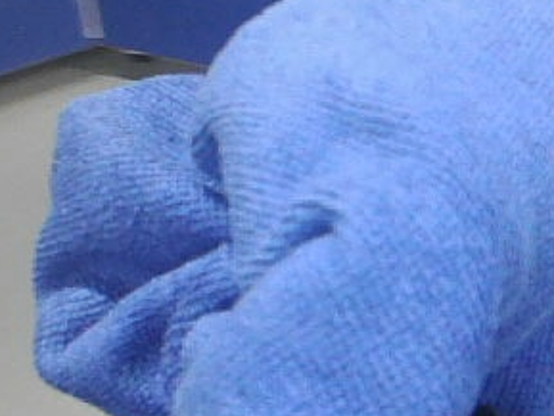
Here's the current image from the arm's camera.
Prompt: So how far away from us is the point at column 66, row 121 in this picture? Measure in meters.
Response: 0.133

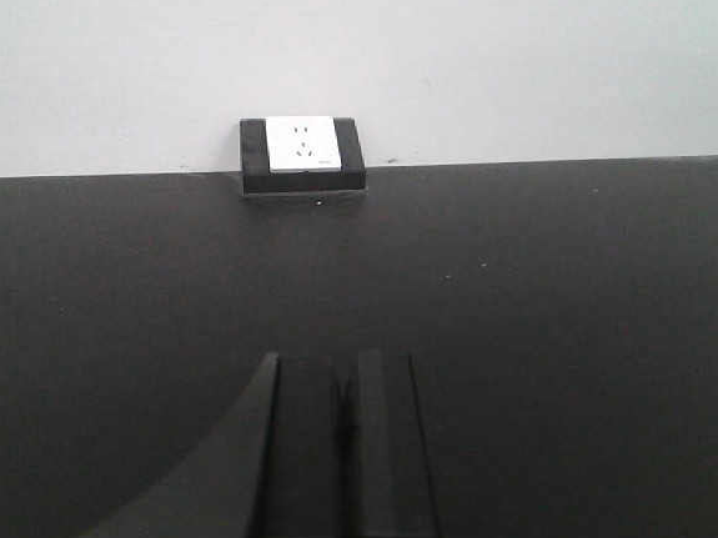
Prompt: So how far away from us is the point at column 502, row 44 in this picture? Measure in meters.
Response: 0.798

